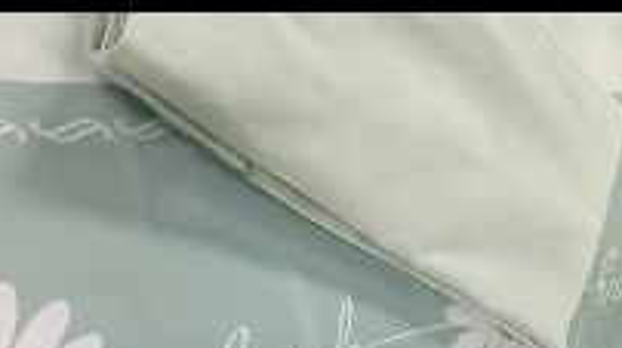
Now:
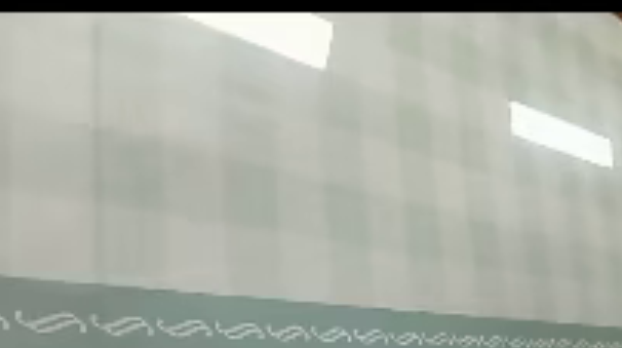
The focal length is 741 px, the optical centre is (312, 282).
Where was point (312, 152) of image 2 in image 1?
out of view
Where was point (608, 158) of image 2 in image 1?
out of view
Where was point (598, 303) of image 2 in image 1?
out of view
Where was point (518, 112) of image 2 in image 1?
out of view
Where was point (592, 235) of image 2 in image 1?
out of view
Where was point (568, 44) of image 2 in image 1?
out of view
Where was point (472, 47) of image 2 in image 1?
out of view
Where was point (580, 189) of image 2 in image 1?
out of view
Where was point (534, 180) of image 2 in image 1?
out of view
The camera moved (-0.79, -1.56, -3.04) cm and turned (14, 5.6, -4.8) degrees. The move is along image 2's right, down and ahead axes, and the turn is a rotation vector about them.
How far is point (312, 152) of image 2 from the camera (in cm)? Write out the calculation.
Match in image 1: out of view, so can't triangulate
Estimated depth ≈ 45.7 cm
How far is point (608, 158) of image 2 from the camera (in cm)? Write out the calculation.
Match in image 1: out of view, so can't triangulate
Estimated depth ≈ 76.2 cm
